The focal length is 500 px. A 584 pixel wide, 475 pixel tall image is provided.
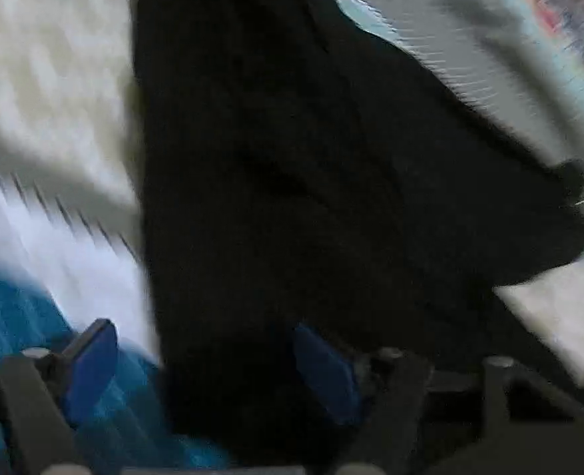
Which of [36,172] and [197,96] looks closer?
[36,172]

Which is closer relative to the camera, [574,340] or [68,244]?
[68,244]

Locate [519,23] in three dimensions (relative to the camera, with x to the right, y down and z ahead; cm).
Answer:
(33.1, -28.9, 60.2)

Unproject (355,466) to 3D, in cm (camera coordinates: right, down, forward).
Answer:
(1.0, 3.2, 6.4)

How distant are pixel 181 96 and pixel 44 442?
0.18m

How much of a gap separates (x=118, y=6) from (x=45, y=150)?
0.11 meters

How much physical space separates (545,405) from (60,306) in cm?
14.6

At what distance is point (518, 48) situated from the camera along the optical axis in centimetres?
61.4

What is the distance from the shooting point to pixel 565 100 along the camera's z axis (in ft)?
2.18

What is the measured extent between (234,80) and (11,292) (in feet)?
0.48

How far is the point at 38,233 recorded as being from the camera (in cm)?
16.0

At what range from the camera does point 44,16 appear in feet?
0.65

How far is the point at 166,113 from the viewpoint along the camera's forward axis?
0.21 metres

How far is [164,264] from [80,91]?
8.6 centimetres

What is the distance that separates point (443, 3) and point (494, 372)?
58.4cm

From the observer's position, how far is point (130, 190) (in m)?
0.19

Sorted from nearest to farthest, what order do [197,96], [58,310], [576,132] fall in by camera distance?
[58,310] → [197,96] → [576,132]

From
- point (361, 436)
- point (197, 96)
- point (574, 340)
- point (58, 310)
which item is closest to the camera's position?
point (361, 436)

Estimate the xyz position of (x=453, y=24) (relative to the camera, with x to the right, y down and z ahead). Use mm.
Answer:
(216, -266, 574)

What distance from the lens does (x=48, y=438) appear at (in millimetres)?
64

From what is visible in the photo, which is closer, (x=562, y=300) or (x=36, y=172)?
(x=36, y=172)

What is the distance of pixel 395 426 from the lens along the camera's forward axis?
76 millimetres

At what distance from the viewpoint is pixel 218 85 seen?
228mm
